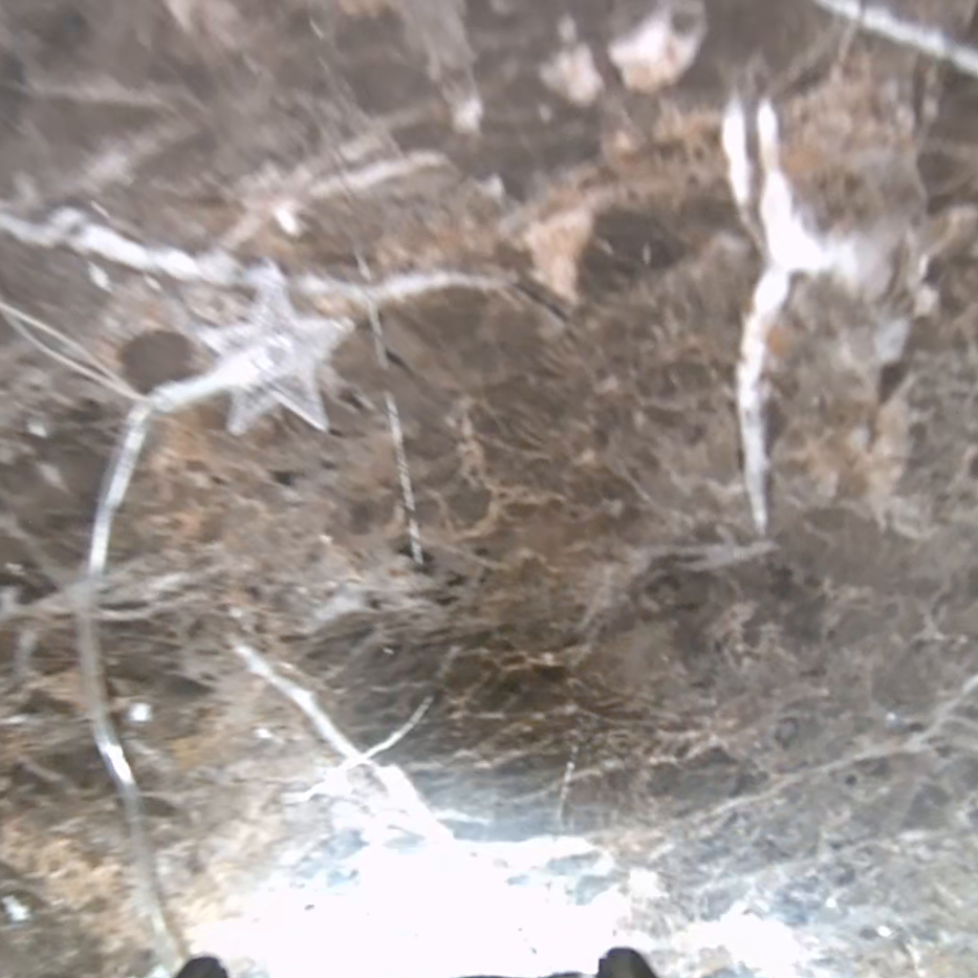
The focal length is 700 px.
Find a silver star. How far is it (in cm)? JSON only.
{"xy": [272, 351], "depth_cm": 14.4}
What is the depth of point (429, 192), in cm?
13.6
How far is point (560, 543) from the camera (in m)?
0.14
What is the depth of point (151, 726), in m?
0.16
